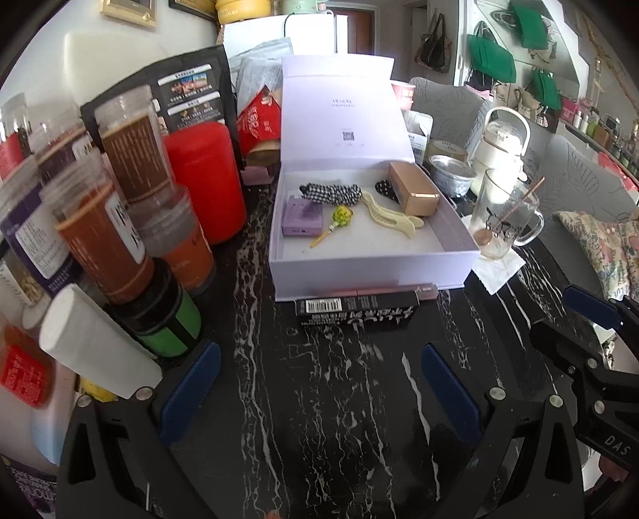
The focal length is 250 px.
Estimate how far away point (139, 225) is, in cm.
18.0
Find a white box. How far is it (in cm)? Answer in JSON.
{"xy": [342, 121], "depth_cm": 36.9}
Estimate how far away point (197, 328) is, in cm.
22.2
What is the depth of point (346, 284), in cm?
24.5
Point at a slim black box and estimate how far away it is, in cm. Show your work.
Pixel: (395, 309)
Edges: (297, 316), (417, 307)
Span in the image = sqrt((417 - 297)**2 + (316 - 307)**2) = 120 px
Actual span ~ 11.5 cm
Depth = focal length * actual span / span in the image = 250 * 11.5 / 120 = 24.0 cm
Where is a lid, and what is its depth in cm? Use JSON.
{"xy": [338, 102], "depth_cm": 37.5}
